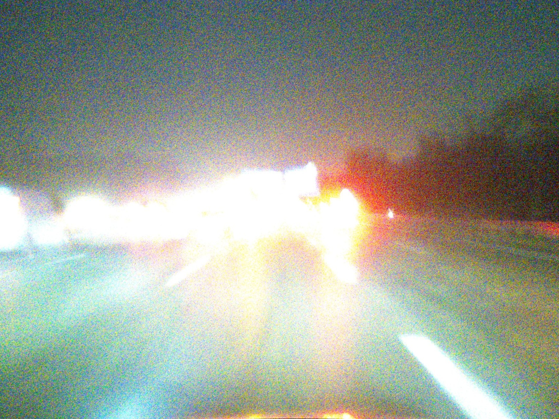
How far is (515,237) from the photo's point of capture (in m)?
28.3

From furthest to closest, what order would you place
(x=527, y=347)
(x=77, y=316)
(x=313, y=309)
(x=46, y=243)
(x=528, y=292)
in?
(x=46, y=243)
(x=528, y=292)
(x=313, y=309)
(x=77, y=316)
(x=527, y=347)

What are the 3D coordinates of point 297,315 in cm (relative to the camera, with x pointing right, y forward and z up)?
(26, 823, -147)

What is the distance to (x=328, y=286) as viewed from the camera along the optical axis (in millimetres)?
10954

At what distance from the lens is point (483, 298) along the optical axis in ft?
31.7

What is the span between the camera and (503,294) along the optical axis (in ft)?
33.1

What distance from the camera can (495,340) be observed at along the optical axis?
6.71 m

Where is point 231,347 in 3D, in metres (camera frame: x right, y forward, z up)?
(-0.53, 6.22, -1.45)

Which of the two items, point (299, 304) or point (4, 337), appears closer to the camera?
point (4, 337)

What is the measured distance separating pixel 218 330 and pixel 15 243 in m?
11.1

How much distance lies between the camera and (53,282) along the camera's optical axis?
11.3 metres

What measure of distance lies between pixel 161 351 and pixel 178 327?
3.60 feet

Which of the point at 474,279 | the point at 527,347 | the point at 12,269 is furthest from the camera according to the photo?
the point at 12,269

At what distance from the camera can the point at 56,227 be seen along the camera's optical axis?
1870cm

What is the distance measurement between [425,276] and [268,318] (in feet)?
19.5

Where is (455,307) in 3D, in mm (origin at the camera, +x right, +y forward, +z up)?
(2720, 8651, -1449)

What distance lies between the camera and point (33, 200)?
667 inches

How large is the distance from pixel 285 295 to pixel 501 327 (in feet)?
12.6

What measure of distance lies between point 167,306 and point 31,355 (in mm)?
3050

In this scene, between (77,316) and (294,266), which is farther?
(294,266)

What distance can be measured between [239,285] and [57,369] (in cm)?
570

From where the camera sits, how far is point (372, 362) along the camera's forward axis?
18.8 ft

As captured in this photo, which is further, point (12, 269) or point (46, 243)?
point (46, 243)
